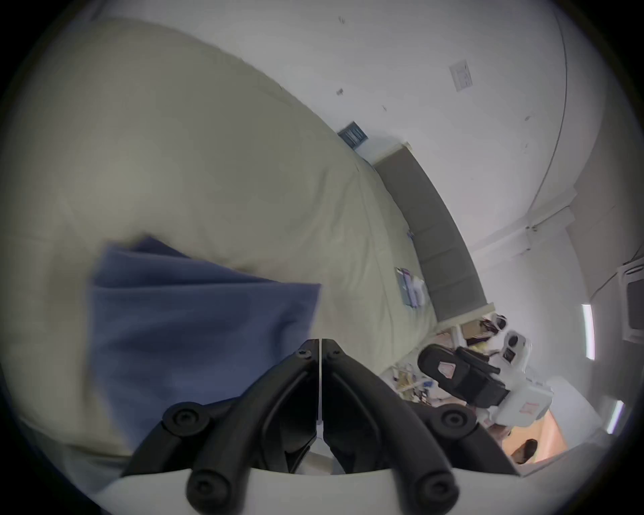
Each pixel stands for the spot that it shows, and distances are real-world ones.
<question>Say how far the point at (435, 244) is from the point at (340, 124).</question>
<answer>Approx. 0.917 m</answer>
<question>How long would a straight line from the point at (308, 156) to the point at (434, 139) be?</question>
<answer>Approx. 1.121 m</answer>
<question>Nearer to camera: the point at (435, 244), or the point at (448, 186)?</question>
<answer>The point at (435, 244)</answer>
<question>Pick the farther one: the point at (375, 329) or the point at (308, 156).</question>
<answer>The point at (308, 156)</answer>
<question>Distance of the point at (434, 139) from the lens?</question>
<answer>Approx. 1.064 m</answer>
<question>So how far away from us is the point at (428, 142) in this picture?</question>
<answer>Approx. 1.089 m</answer>
<question>So is the point at (340, 124) further from the camera than 2 m, would you say?</question>
<answer>No</answer>
<question>What is the direct line distance between the point at (375, 329) and the point at (428, 142)?</question>
<answer>Approx. 1.373 m</answer>
